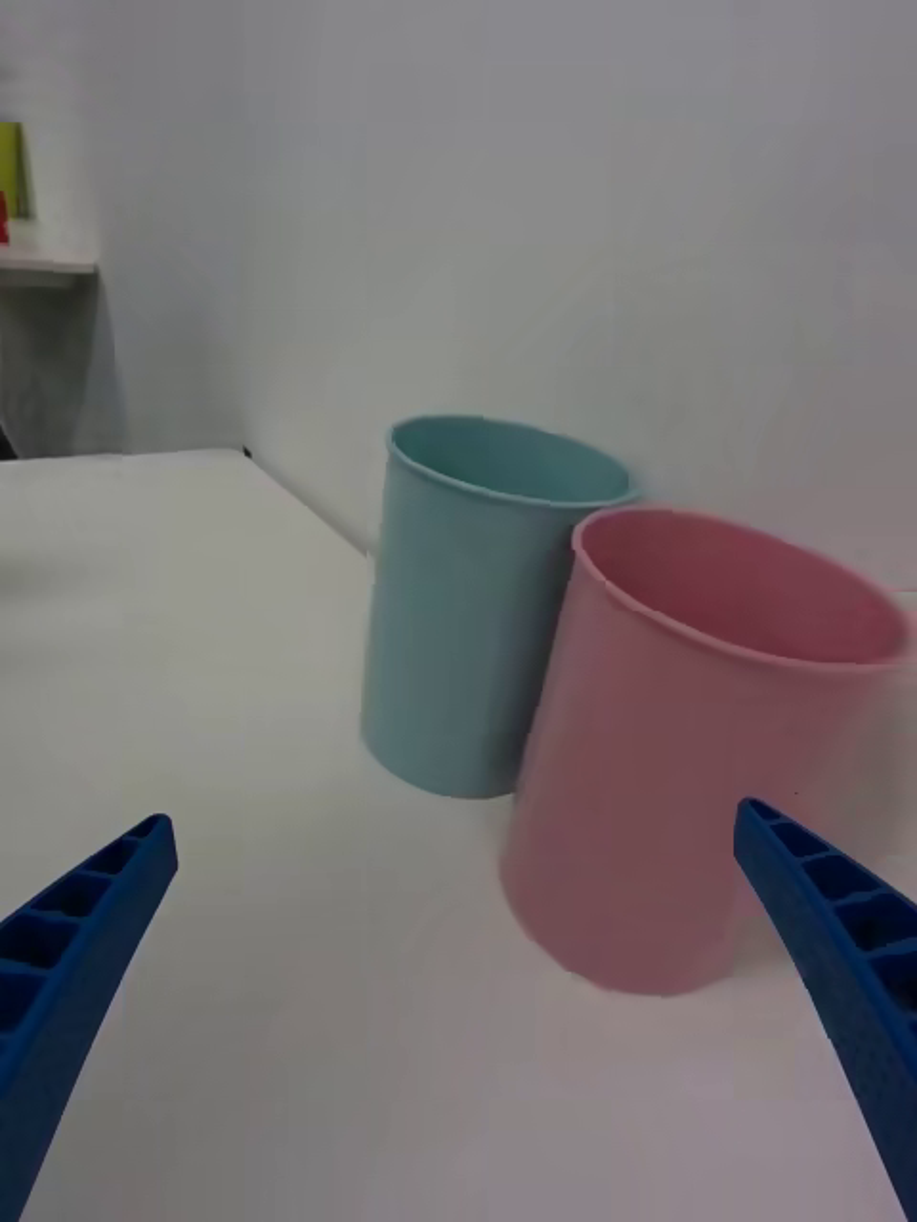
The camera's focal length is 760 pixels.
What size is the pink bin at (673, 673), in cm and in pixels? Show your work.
Real span ≈ 26.1 cm
Opposite edges: (651, 992), (753, 532)
Span in pixels = sqrt((753 - 651)^2 + (992 - 532)^2) = 471 px
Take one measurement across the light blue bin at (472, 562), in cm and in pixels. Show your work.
Real span ≈ 26.2 cm
Opposite edges: (386, 766), (528, 426)
Span in pixels = sqrt((528 - 386)^2 + (766 - 426)^2) = 368 px
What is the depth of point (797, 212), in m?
0.399
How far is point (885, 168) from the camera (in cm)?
36.3
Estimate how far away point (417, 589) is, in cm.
45.4
